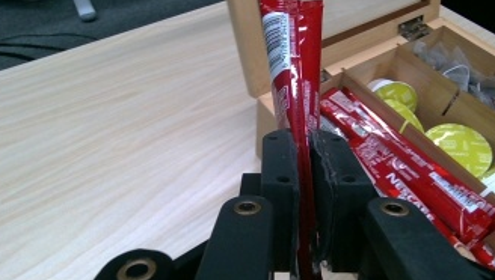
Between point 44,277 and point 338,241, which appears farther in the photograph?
point 44,277

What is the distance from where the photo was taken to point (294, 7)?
0.117 metres

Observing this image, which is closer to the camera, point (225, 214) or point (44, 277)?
point (225, 214)

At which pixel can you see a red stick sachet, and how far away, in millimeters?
[296,74], 111 millimeters

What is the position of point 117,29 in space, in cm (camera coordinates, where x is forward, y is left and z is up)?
(153.0, 58.6, 50.2)

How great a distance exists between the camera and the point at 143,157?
311mm

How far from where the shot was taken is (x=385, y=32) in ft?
0.967

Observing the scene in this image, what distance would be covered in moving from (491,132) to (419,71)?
78 mm

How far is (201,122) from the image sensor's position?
33.5 cm

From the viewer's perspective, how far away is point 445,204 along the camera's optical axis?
0.200 meters

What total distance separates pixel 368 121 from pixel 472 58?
151 millimetres

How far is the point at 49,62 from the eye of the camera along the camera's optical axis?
0.396m

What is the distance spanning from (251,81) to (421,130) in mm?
160

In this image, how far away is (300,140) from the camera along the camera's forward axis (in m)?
0.107

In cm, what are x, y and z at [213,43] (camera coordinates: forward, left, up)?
(41.8, 4.2, 12.3)

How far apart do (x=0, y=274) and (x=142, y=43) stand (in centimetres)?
28.1

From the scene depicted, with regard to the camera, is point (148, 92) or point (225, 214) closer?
point (225, 214)

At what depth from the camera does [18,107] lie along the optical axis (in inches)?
13.91
